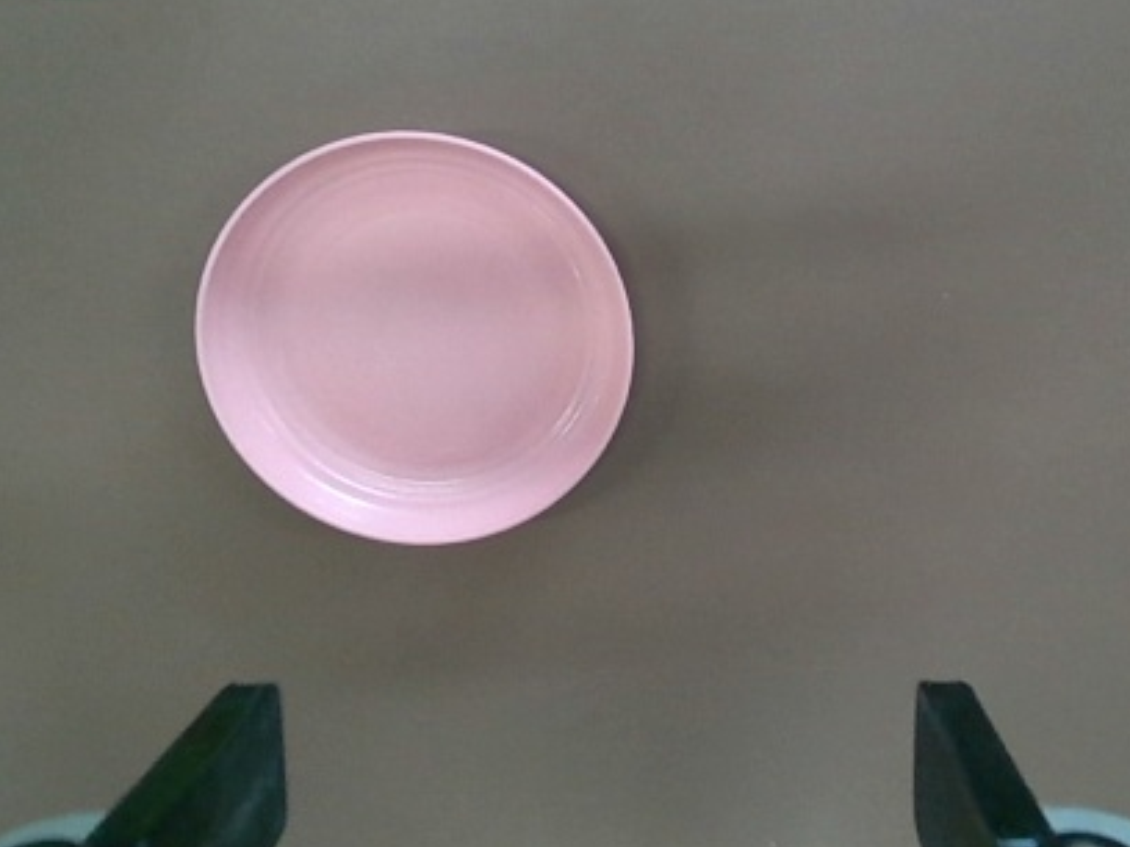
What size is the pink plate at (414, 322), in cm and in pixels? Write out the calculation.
True size ≈ 19.9 cm
Edges: (198, 339), (632, 339)
Size in the image = 632 − 198 = 434 px
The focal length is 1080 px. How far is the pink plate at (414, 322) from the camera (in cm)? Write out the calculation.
Depth = focal length × true size / size in the image = 1080 × 19.9 / 434 = 49.5 cm
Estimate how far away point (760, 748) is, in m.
0.583
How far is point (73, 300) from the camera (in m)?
0.504
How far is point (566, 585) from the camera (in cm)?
55.3
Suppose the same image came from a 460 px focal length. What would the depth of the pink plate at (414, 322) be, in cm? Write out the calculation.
Depth = focal length × true size / size in the image = 460 × 19.9 / 434 = 21.1 cm
